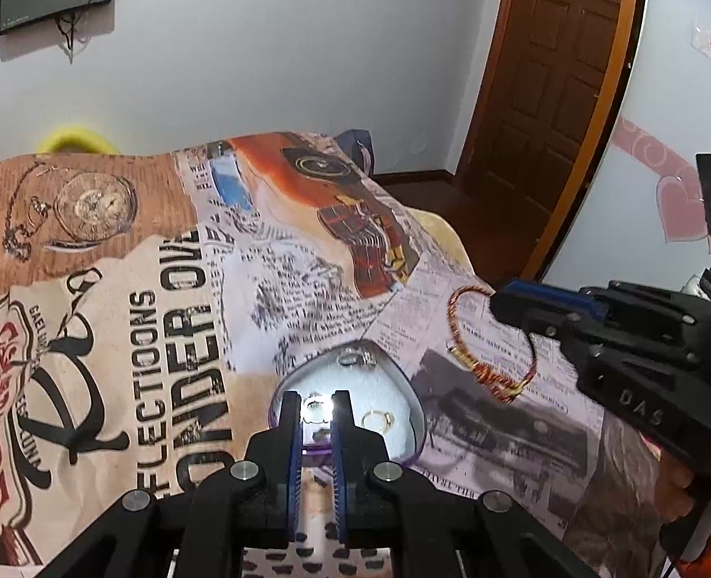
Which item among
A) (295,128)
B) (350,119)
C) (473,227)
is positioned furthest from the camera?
(473,227)

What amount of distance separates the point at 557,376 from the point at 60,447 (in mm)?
424

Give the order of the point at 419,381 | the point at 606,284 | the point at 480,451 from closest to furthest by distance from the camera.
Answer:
1. the point at 480,451
2. the point at 419,381
3. the point at 606,284

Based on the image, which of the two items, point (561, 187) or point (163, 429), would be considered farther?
point (561, 187)

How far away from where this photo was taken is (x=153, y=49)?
2.828 ft

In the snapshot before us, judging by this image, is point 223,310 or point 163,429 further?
point 223,310

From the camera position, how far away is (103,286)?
250 mm

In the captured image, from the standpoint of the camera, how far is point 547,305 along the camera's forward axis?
0.497 feet

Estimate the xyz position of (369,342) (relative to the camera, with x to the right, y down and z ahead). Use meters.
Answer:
(0.010, 0.039, 0.262)

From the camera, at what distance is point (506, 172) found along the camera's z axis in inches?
73.14

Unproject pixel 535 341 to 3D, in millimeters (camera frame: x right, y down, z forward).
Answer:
(194, 52, 341)

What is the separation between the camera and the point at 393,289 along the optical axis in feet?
1.238

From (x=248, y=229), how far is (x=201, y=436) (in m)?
0.321

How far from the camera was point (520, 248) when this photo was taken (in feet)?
5.884

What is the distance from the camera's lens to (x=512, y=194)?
1870mm

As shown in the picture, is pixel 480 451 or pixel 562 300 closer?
pixel 562 300

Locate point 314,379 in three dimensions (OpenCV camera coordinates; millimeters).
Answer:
(-28, 62, 238)

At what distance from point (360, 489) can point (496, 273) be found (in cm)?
166.3

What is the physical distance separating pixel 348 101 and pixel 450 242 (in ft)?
4.067

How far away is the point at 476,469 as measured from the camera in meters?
0.218

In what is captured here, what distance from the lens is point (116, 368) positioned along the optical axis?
21.5 cm

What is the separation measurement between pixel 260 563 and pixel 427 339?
0.746 ft

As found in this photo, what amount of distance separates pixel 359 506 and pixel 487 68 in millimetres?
2269
